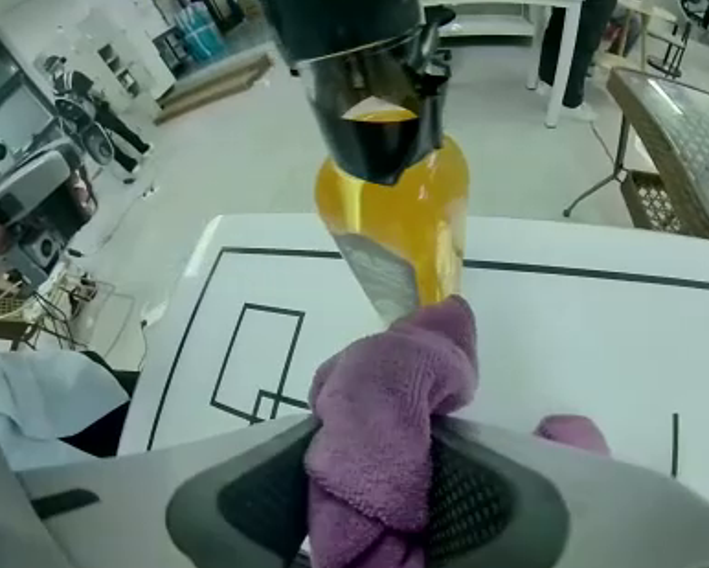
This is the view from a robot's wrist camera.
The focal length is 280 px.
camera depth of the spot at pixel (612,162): 1.085m
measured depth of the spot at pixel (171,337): 0.271m
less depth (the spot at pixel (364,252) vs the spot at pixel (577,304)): the spot at pixel (364,252)
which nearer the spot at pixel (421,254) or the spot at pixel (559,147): the spot at pixel (421,254)
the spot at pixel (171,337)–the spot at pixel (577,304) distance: 0.382m
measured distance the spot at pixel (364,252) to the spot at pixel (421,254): 0.021m
